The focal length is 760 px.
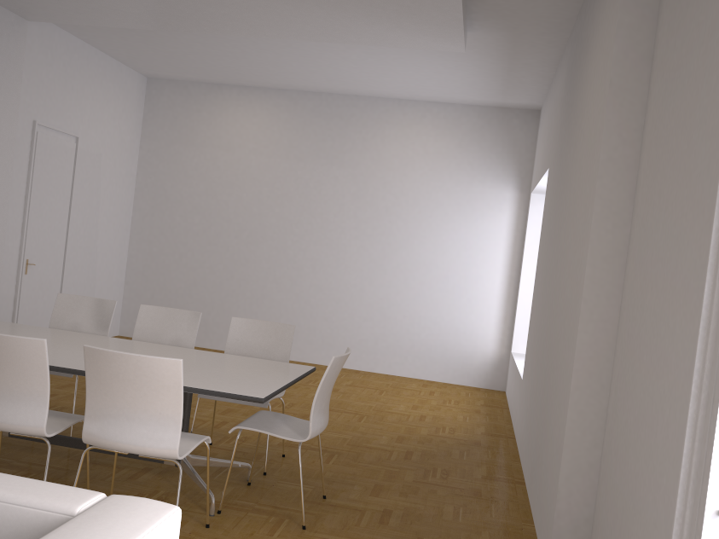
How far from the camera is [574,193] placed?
4.58 meters

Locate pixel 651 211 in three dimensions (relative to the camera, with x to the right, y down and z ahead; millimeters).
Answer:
(1244, -249, 3245)

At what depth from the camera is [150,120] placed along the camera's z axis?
10140mm

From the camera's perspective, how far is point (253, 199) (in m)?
9.92

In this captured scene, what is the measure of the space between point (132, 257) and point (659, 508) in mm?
8706

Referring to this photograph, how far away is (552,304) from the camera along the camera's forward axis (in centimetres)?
507

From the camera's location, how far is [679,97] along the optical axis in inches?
118

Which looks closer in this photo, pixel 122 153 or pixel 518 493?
pixel 518 493

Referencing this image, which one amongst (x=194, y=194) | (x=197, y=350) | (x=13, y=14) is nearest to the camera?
(x=197, y=350)

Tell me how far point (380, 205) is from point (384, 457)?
460 centimetres

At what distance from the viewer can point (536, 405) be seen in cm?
526

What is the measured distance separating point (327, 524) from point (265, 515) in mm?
339

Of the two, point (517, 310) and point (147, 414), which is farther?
point (517, 310)

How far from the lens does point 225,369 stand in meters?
4.37

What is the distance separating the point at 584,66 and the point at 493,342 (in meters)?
5.07

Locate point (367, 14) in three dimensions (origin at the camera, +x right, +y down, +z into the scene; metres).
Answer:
(0.06, -1.97, 5.84)

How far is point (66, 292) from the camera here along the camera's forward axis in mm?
8767

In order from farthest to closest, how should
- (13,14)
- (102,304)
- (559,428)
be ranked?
(13,14)
(102,304)
(559,428)

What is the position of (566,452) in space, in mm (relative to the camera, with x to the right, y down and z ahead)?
(1012, 894, 3704)

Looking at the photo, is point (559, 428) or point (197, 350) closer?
point (559, 428)

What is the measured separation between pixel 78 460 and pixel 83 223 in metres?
4.88

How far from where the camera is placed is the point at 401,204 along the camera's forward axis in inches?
378

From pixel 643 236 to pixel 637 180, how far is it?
16.3 inches
